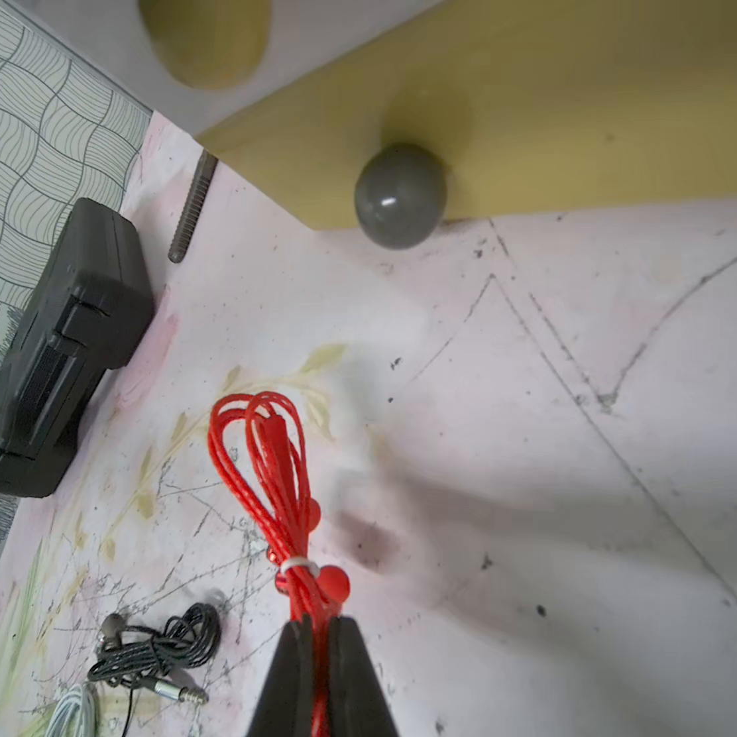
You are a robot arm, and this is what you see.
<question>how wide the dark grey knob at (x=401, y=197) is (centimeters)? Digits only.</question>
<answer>2.8</answer>
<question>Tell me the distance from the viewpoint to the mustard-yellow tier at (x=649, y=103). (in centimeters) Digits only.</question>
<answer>9.1</answer>
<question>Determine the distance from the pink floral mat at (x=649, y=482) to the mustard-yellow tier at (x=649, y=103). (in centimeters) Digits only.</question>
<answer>7.7</answer>
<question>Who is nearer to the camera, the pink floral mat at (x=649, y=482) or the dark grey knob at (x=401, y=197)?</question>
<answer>pink floral mat</answer>
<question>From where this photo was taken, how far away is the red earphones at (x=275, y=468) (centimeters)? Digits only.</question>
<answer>12.5</answer>
